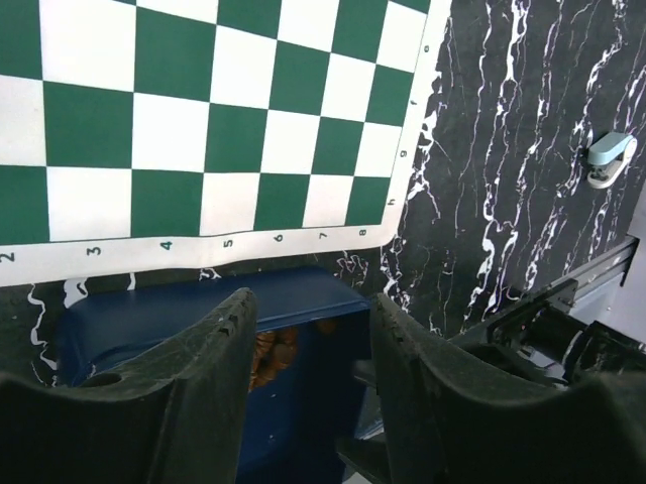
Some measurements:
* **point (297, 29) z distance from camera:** 241 mm
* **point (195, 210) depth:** 245 mm
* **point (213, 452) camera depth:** 88 mm
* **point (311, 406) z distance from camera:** 362 mm
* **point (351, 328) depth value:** 316 mm
